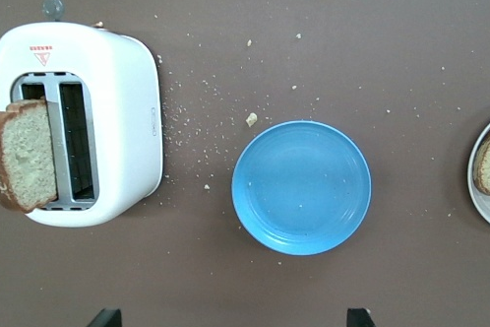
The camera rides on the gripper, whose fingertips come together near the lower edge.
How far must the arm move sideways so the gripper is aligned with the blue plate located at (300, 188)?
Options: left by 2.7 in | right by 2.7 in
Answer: right by 2.7 in
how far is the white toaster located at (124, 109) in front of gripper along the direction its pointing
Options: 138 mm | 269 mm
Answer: 269 mm
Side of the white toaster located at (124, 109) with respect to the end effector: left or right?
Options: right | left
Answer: left
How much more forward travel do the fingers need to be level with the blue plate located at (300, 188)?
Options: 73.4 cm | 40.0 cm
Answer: 40.0 cm
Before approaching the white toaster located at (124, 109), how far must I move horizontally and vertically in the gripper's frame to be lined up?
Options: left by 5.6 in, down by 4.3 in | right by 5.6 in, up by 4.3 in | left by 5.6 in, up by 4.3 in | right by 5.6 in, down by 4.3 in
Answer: left by 5.6 in, up by 4.3 in
